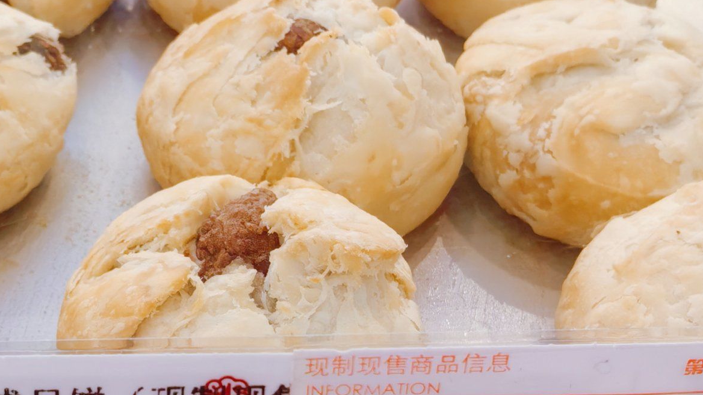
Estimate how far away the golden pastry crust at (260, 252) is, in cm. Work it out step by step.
Opposite edges: (69, 280), (413, 280)
Real size ≈ 6.5 cm
Size in pixels = 413 − 69 = 344 px
Focal length ≈ 1280 px
Distance from the camera = focal length × real size / size in pixels = 1280 × 6.5 / 344 = 24.2 cm
